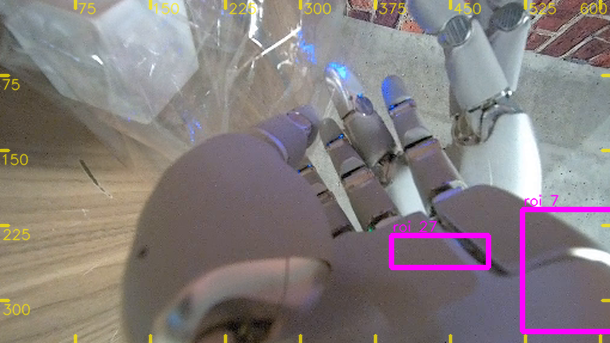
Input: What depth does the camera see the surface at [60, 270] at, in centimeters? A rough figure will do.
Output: 17
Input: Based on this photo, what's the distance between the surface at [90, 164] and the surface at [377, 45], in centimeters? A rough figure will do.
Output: 77
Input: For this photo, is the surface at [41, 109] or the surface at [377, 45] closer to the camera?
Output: surface at [41, 109]
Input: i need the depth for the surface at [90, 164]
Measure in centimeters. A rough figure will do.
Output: 18
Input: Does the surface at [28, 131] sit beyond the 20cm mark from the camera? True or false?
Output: False.
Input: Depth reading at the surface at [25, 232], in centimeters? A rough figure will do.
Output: 15
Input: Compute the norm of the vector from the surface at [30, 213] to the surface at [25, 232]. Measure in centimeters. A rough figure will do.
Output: 1
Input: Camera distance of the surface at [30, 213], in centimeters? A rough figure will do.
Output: 15
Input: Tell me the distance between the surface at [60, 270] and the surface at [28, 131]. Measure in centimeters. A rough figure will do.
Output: 8
